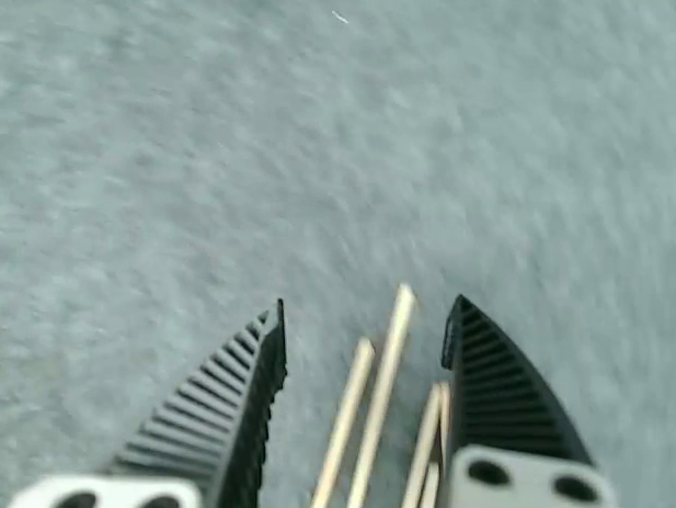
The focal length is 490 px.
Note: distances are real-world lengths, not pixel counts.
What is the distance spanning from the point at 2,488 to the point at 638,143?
336 millimetres

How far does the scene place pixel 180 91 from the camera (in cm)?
22.5

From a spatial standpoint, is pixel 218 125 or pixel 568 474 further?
pixel 218 125

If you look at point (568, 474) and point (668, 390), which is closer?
point (568, 474)

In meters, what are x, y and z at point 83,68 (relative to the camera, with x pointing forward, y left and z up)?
(0.220, 0.112, 0.082)

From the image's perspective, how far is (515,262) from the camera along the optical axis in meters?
0.240

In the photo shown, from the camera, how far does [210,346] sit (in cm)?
21.0

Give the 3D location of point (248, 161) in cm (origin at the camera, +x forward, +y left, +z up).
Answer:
(22.6, 4.1, 4.2)

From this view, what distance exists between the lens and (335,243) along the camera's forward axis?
226 mm

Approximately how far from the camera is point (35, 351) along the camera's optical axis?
0.658ft

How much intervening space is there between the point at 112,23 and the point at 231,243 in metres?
0.113

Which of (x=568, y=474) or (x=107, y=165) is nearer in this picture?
(x=568, y=474)

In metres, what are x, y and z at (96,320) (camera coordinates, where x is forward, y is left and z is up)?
(0.206, 0.100, -0.028)

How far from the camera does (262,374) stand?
0.105 metres

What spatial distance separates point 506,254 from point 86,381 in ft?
0.640

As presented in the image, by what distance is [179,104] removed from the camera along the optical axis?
22.4cm

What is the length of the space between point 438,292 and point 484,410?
14.1 centimetres

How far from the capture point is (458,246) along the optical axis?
23.6cm

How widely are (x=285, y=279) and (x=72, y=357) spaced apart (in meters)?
0.092

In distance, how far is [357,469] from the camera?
0.692 feet

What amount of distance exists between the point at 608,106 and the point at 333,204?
161mm
